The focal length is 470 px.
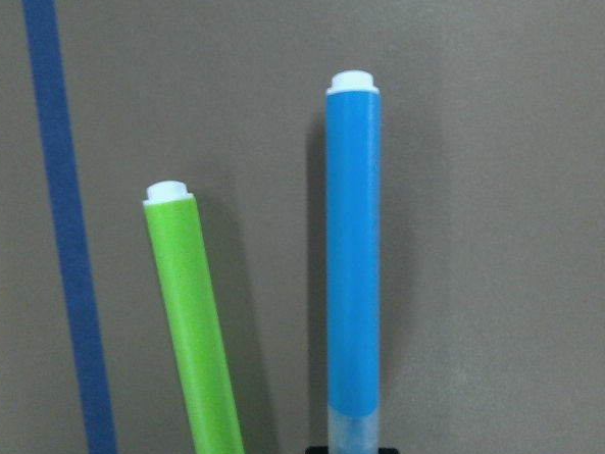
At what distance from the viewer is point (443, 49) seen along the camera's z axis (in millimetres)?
153

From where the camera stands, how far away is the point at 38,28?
0.499ft

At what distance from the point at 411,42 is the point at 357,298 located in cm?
8.6

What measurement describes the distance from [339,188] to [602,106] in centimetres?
9.9

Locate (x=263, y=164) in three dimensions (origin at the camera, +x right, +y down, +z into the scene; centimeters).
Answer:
(-1.3, -2.1, 15.6)

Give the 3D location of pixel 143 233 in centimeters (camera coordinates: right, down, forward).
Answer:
(-5.3, 0.2, 15.8)

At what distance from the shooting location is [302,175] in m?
0.156

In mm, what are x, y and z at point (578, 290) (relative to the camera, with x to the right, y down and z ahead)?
(95, 22, 160)

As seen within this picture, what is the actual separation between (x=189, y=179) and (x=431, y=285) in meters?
0.089

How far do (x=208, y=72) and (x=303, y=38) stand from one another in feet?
0.108

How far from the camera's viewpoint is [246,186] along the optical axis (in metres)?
0.157

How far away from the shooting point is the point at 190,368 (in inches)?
5.80

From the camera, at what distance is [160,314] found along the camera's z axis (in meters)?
0.160

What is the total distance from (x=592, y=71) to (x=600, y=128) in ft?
0.062

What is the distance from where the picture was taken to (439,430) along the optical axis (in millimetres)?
164

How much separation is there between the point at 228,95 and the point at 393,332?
3.81 inches

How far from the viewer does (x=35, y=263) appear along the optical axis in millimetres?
159

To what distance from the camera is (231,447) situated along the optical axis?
0.152m
